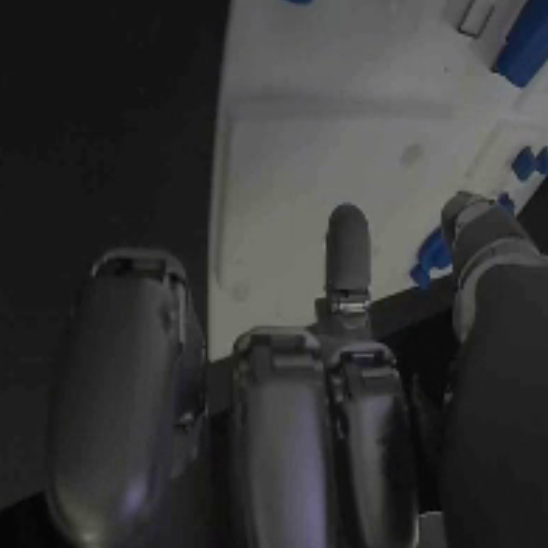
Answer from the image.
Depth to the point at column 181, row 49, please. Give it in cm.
The point at column 181, row 49 sits about 15.5 cm away.
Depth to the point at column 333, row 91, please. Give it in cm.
The point at column 333, row 91 sits about 19.4 cm away.
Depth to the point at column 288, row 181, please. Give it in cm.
The point at column 288, row 181 sits about 22.8 cm away.
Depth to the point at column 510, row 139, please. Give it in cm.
The point at column 510, row 139 sits about 27.4 cm away.
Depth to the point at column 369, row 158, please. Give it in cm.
The point at column 369, row 158 sits about 23.8 cm away.
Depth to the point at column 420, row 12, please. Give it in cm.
The point at column 420, row 12 sits about 17.1 cm away.
